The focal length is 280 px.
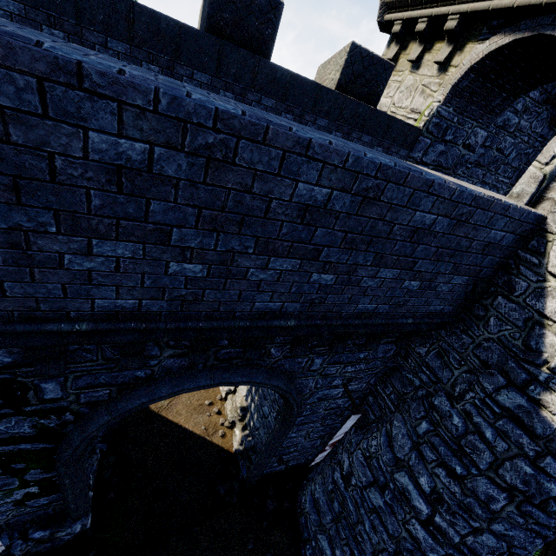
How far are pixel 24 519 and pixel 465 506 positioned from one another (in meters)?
9.73

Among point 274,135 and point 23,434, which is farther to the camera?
point 23,434

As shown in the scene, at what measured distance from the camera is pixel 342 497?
805cm

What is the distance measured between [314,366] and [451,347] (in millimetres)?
3143

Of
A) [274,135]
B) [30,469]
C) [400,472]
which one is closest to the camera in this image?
[274,135]

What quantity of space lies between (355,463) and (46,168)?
911 cm

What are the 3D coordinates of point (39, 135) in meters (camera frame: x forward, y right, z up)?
(2.05, -1.76, 1.06)

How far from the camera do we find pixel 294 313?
14.1ft

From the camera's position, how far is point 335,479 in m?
8.37

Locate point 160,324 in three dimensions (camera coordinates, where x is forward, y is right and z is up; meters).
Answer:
(3.47, -1.47, -0.58)

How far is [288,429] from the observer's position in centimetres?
772

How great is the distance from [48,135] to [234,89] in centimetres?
423

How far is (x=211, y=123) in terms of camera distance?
2.37 metres

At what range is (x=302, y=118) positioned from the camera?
19.9 feet

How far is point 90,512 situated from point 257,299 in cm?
846

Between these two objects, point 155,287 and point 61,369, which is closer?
point 155,287

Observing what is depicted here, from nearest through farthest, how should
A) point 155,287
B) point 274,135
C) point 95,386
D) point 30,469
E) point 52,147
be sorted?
point 52,147
point 274,135
point 155,287
point 95,386
point 30,469

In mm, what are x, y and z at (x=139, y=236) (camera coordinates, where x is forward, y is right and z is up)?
(2764, -1378, 410)

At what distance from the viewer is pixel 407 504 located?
20.9ft

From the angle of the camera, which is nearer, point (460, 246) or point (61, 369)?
point (61, 369)

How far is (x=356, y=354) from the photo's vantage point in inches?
269

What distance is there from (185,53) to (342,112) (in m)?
3.39

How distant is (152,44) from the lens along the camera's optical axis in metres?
4.59
